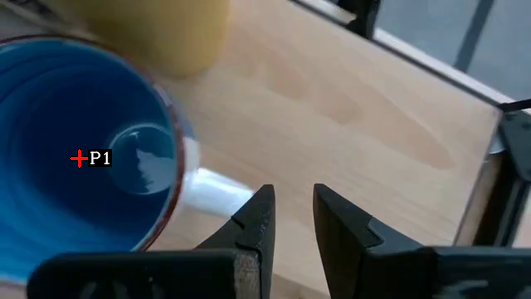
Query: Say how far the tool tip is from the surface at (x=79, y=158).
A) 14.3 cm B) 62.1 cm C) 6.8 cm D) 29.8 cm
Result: A)
